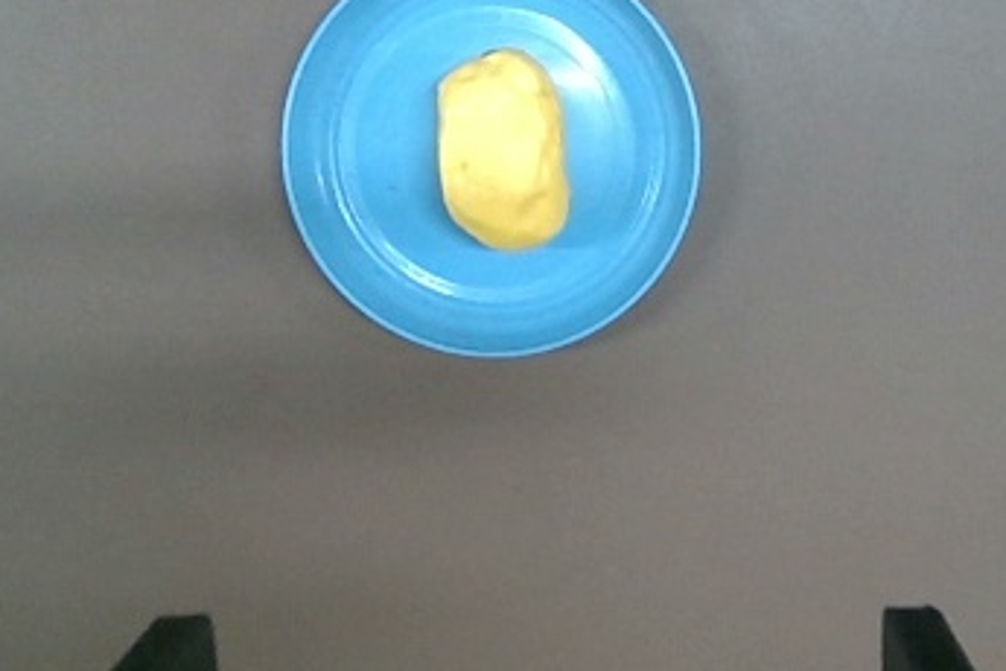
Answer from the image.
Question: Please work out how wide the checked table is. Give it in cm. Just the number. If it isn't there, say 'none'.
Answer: none

Question: What gripper opening do I need for the potato in cm? Just the number. If it isn't there, say 'none'.
Answer: 6

